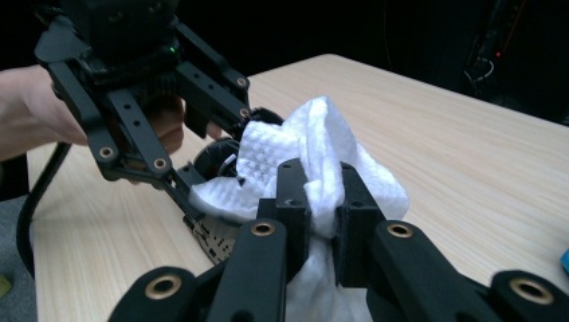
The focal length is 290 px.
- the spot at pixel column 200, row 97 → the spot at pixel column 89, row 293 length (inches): 7.5
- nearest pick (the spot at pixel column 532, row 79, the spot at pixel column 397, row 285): spot at pixel column 397, row 285
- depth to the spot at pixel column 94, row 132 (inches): 5.0
